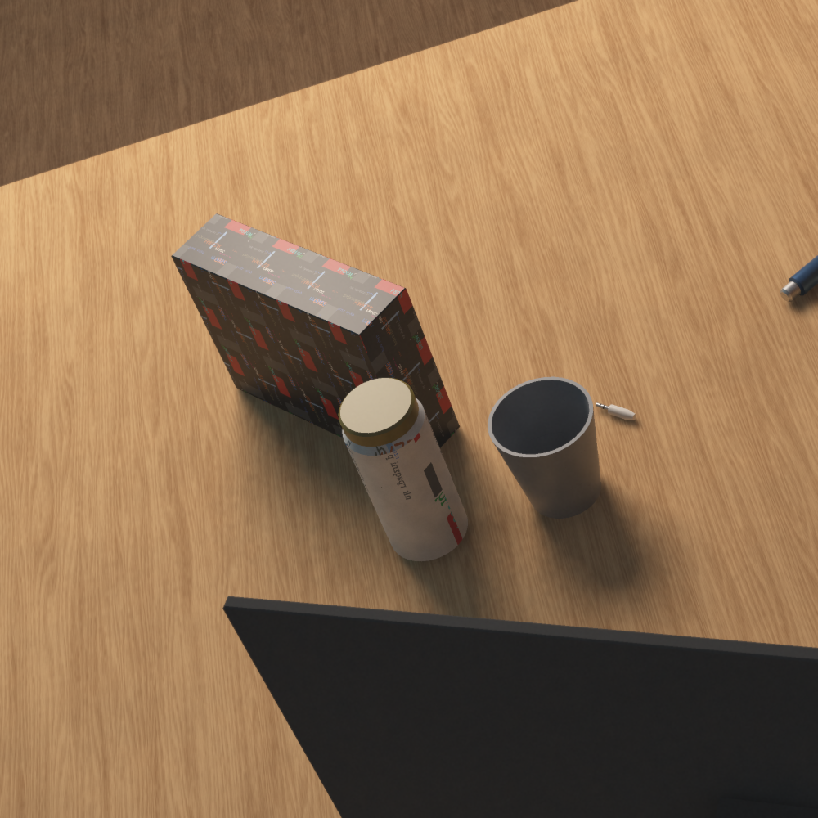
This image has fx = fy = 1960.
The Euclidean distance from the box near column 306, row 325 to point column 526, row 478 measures 0.2m.
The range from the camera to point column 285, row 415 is 1.7m.
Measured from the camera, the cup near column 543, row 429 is 1.5m away.
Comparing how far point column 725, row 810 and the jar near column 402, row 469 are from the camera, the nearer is point column 725, row 810.
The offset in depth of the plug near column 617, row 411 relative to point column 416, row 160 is -0.3m.
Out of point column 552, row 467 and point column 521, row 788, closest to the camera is point column 521, row 788.
